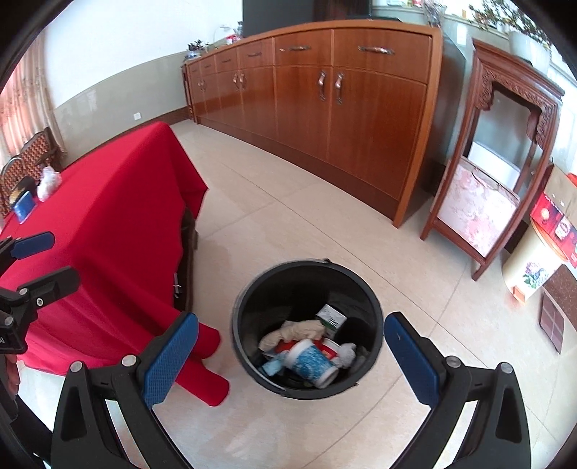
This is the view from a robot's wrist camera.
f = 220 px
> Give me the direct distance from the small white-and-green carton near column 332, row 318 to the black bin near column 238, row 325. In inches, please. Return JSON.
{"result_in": 8.3}
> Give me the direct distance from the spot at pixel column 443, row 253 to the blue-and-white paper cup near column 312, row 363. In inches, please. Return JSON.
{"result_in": 27.5}
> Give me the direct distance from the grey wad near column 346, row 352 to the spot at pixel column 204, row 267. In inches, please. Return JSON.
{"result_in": 21.0}
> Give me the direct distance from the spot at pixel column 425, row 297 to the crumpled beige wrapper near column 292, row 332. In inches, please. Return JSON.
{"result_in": 18.2}
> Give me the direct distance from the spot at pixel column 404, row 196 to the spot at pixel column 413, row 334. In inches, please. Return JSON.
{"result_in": 30.5}
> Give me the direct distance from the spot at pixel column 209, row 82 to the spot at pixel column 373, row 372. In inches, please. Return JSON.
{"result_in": 83.2}
